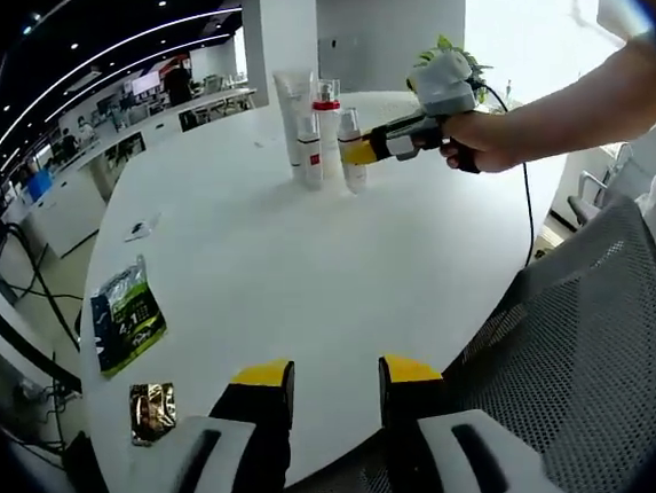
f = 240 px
- est. distance the spot at x=238, y=258 to the spot at x=394, y=216 (cm): 21
- est. distance the spot at x=416, y=86 to the spot at x=275, y=248 (cm): 25
- est. distance the spot at x=350, y=95 to the spot at x=315, y=267 (cm): 114
- estimated depth of the spot at x=315, y=267 (cm): 25
